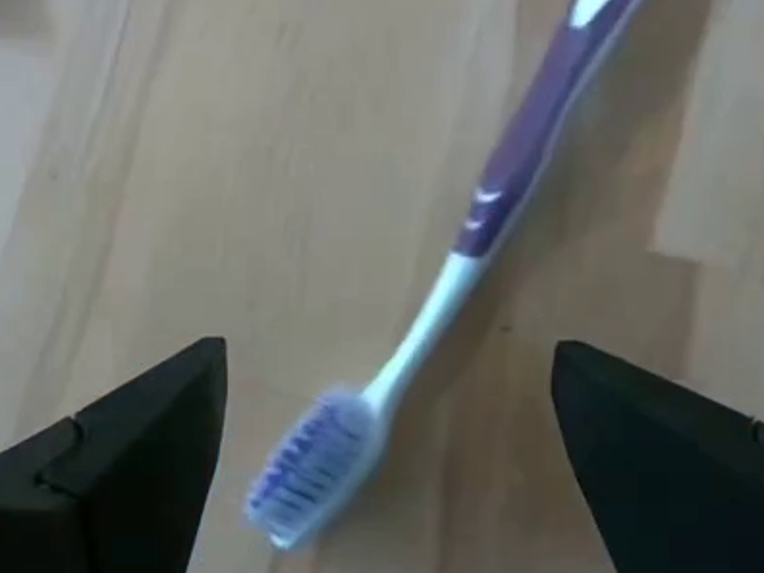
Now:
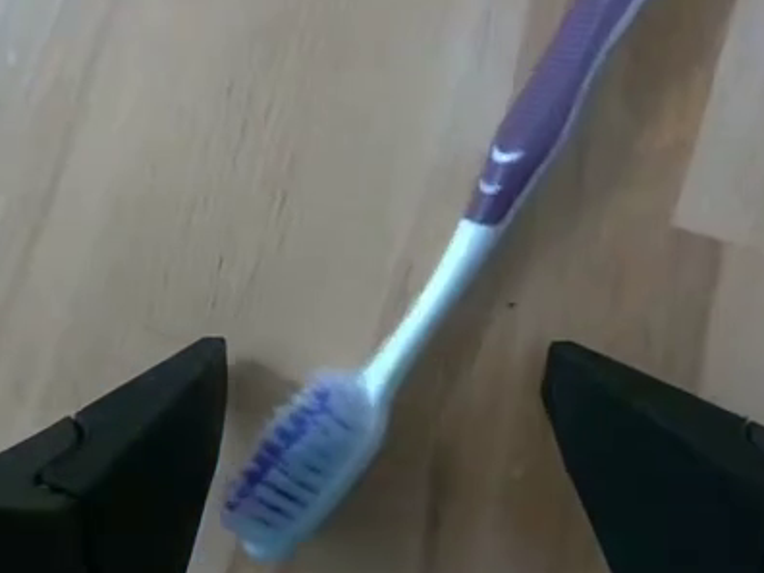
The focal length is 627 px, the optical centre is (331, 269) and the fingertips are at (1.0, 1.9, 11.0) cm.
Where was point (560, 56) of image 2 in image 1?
[537, 112]
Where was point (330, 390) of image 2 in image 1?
[338, 405]
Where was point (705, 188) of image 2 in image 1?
[678, 215]
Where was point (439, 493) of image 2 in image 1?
[448, 493]
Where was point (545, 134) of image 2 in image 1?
[521, 175]
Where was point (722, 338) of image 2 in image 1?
[702, 349]
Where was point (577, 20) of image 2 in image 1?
[550, 72]
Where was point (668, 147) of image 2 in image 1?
[643, 179]
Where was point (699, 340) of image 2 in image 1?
[681, 353]
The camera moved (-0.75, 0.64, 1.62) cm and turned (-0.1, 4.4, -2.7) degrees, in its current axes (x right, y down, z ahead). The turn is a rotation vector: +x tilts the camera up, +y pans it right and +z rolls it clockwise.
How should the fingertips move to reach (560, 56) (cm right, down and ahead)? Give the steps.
Same point in image 1: (537, 112)
Lens distortion: small
Corrected for the turn = (537, 112) rotated by (0.1, -4.4, 2.7) degrees = (492, 123)
Shift in x = 492 - 560 = -68 px
Pixels from centre = 492 - 331 = 161 px
Depth = (focal length * move right - pixels from centre * move ahead) / shift = (627 * (-0.75) - 161 * 1.62) / (-68) = (-470.25 - 260.82) / (-68) = -731.07 / (-68) = 10.8 cm
Right of the camera = (x - centre x) * depth / focal length = (560 - 331) * 10.8 / 627 = 3.9 cm
Down from the camera = (y - centre y) * depth / focal length = (56 - 269) * 10.8 / 627 = -3.7 cm
From the fingertips = (right, down, depth) - fingertips = (3.9, -3.7, 10.8) - (1.0, 1.9, 11.0) = (2.9, -5.6, -0.2) cm
Between the fingers? no
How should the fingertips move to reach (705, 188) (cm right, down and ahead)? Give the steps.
Same point in image 1: (678, 215)
Lens distortion: small
Corrected for the turn = (678, 215) rotated by (0.1, -4.4, 2.7) degrees = (620, 231)
Shift in x = 620 - 705 = -85 px
Pixels from centre = 620 - 331 = 289 px
Depth = (focal length * move right - pixels from centre * move ahead) / shift = (627 * (-0.75) - 289 * 1.62) / (-85) = (-470.25 - 468.18) / (-85) = -938.43 / (-85) = 11.0 cm
Right of the camera = (x - centre x) * depth / focal length = (705 - 331) * 11.0 / 627 = 6.6 cm
Down from the camera = (y - centre y) * depth / focal length = (188 - 269) * 11.0 / 627 = -1.4 cm
From the fingertips = (right, down, depth) - fingertips = (6.6, -1.4, 11.0) - (1.0, 1.9, 11.0) = (5.6, -3.3, 0.0) cm
Between the fingers? no
